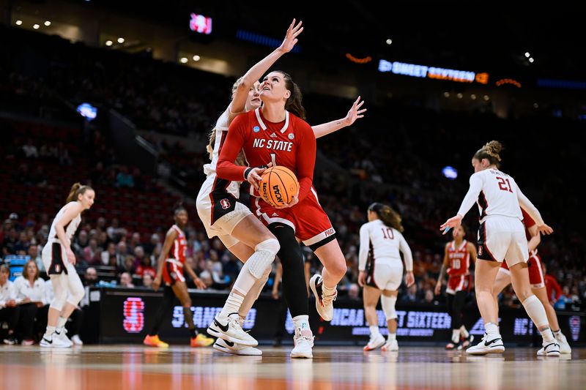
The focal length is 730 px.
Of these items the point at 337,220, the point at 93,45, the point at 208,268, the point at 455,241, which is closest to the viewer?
the point at 455,241

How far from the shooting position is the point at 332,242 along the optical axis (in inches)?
235

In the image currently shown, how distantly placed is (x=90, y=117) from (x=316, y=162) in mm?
9898

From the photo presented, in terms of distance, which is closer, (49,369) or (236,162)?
(49,369)

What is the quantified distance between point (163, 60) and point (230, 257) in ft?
58.4

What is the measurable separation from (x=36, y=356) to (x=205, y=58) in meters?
31.3

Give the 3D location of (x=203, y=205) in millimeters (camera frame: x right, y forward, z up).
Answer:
(-741, 6043, -85)

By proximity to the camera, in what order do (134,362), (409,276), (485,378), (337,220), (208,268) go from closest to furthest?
(485,378) < (134,362) < (409,276) < (208,268) < (337,220)

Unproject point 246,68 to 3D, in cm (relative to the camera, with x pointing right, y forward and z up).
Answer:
(-227, 3578, 619)

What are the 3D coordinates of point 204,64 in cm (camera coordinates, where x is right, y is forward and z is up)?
(-440, 3619, 648)

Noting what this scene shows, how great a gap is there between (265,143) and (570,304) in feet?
51.3

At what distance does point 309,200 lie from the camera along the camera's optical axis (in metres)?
5.98

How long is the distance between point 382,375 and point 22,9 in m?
29.9

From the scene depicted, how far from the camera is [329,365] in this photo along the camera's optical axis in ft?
15.8

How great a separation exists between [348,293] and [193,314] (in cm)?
468

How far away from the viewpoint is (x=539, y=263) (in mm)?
9312

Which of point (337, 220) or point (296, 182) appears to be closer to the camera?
point (296, 182)

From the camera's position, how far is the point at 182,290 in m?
11.1

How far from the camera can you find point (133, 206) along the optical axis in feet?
68.1

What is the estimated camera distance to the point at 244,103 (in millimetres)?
5969

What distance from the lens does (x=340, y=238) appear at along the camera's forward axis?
74.1 feet

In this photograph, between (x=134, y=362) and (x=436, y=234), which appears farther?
(x=436, y=234)

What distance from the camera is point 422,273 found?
800 inches
